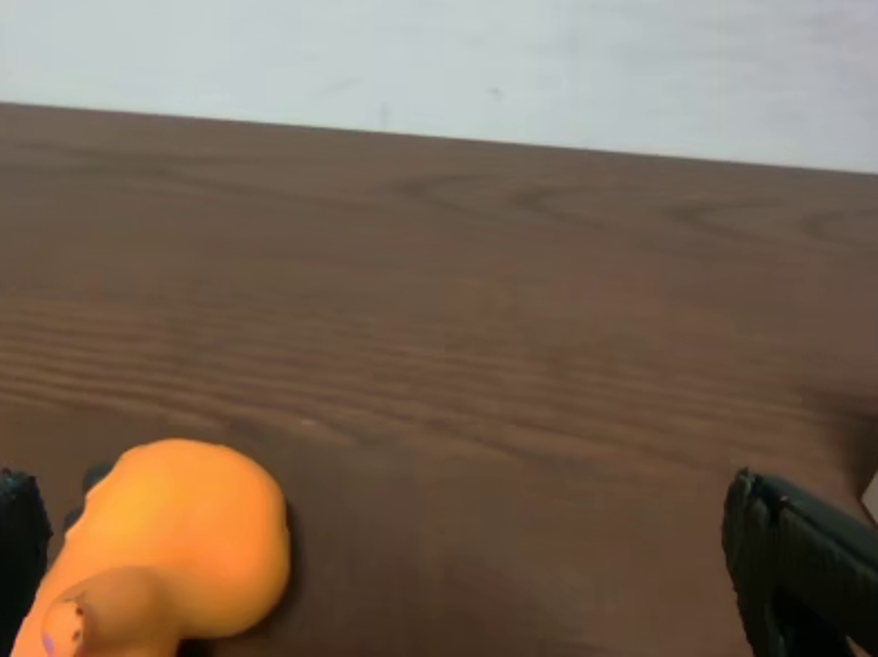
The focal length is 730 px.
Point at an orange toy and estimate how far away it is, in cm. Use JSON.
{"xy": [166, 575], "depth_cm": 20.6}
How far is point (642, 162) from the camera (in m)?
0.589
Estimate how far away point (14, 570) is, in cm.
8.8
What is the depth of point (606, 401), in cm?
35.3
